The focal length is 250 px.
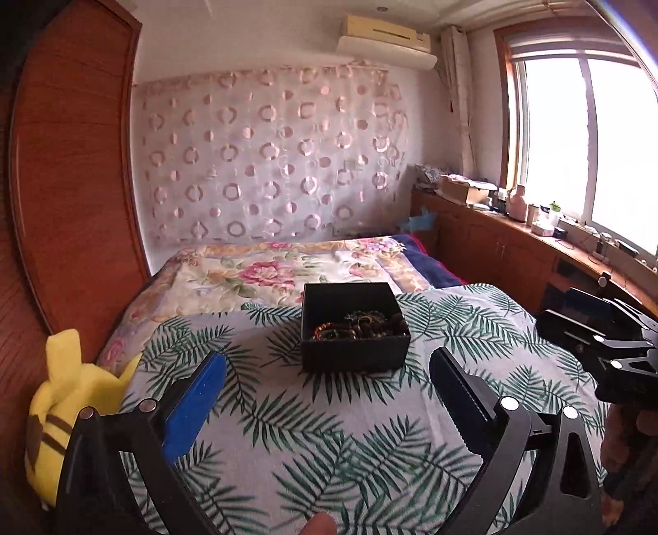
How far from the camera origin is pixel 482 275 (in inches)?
58.10

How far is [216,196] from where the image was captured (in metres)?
1.84

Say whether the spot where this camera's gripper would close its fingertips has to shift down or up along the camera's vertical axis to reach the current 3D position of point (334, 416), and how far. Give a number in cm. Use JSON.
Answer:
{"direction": "down", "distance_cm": 11.1}

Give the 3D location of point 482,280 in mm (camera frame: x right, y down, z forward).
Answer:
(1033, 3, 1479)

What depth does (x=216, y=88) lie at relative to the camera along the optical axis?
1.43 m

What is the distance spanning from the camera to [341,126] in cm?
179.9

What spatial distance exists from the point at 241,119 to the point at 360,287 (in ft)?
6.26

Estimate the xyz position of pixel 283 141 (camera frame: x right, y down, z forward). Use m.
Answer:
(-0.353, -1.096, 1.775)

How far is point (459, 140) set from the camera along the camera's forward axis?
68.56 inches

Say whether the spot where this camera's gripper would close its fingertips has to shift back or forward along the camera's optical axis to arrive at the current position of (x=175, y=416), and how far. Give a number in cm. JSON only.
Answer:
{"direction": "back", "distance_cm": 6.7}

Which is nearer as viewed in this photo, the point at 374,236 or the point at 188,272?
the point at 188,272

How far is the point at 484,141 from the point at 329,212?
4.999 ft

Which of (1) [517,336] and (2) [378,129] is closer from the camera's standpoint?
(1) [517,336]

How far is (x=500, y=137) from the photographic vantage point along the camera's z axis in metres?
1.42

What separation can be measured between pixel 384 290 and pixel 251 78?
2056 mm

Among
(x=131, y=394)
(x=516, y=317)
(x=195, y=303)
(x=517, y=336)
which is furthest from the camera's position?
(x=195, y=303)

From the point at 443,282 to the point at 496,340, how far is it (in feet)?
2.60

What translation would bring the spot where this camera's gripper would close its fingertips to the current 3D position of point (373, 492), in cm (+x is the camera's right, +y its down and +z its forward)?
(4.0, 15.5, 3.3)

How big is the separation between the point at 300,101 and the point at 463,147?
4.618 feet

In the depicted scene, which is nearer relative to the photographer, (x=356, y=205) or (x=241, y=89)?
(x=241, y=89)

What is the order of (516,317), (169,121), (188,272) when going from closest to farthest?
1. (516,317)
2. (188,272)
3. (169,121)

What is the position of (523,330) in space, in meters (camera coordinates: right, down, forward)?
(0.345, 0.089, 0.343)

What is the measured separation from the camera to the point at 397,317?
303 millimetres

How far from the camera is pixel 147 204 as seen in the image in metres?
1.69

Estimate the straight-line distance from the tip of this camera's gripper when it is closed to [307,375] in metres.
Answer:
0.18

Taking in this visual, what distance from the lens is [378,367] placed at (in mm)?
297

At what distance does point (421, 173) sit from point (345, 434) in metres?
2.27
